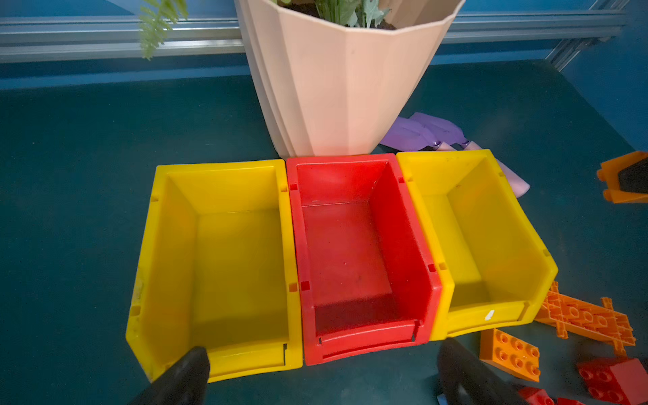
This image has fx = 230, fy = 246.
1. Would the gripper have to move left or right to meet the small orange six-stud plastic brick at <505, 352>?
Right
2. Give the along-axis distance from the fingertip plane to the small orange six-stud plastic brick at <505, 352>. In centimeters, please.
8.6 centimeters
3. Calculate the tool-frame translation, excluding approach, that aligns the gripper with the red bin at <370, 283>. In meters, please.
Right: 0.060 meters / down: 0.094 meters
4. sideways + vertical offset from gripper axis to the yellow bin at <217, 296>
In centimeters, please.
Left: 10.7 centimeters / down: 8.9 centimeters
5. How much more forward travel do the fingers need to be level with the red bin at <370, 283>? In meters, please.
0.142 meters
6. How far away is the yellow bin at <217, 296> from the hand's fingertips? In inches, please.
7.2 inches
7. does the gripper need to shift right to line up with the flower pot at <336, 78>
Yep
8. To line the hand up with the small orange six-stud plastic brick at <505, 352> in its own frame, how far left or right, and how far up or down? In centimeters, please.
Right: 19.1 centimeters / down: 13.0 centimeters
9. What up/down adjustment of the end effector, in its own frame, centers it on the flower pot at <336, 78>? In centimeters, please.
Up: 10.0 centimeters
